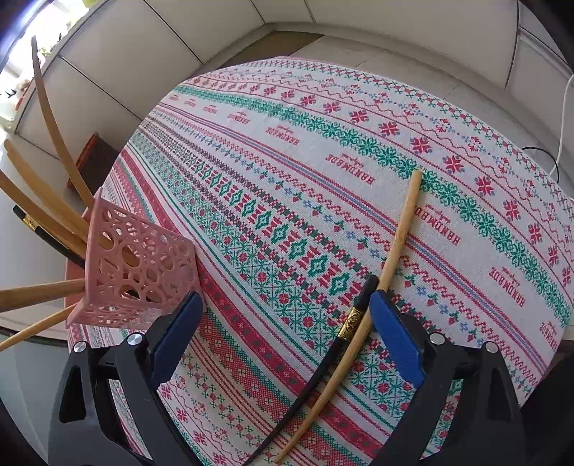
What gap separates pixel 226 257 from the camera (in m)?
0.167

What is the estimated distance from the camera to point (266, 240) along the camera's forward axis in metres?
0.157

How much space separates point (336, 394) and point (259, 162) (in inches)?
7.32

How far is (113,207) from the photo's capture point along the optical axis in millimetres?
111

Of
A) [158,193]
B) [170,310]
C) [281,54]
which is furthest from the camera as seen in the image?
[281,54]

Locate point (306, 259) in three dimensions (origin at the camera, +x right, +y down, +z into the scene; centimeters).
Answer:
(1.3, 1.6, 14.2)

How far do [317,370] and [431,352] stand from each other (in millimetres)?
74

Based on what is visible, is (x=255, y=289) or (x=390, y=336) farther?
(x=255, y=289)

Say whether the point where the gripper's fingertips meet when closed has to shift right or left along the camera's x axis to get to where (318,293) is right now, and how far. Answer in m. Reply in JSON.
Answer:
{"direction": "right", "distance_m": 0.020}

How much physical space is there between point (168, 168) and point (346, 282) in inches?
9.59

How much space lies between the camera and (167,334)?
0.074 metres

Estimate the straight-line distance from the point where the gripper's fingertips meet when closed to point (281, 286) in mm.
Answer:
13

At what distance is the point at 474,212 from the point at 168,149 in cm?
34.2

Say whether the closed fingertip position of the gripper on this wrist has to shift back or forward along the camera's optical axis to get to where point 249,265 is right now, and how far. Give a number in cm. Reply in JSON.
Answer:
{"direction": "forward", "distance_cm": 2.6}

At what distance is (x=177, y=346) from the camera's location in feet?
0.262

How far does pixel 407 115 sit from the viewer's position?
0.143 m

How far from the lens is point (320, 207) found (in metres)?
0.149

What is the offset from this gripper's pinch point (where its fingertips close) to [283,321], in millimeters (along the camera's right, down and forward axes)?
(-2, 22, 5)

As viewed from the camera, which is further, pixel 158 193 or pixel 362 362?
pixel 158 193

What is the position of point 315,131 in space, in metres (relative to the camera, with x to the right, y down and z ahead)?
(0.024, -0.087, 0.171)

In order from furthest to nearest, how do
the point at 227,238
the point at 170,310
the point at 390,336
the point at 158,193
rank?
the point at 158,193 > the point at 227,238 > the point at 170,310 > the point at 390,336

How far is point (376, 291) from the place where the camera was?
0.106 m

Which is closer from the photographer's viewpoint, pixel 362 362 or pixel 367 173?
pixel 362 362

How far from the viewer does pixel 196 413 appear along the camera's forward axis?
0.134 metres

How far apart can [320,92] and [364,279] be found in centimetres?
17.8

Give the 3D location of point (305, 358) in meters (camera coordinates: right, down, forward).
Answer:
(0.012, 0.077, 0.123)
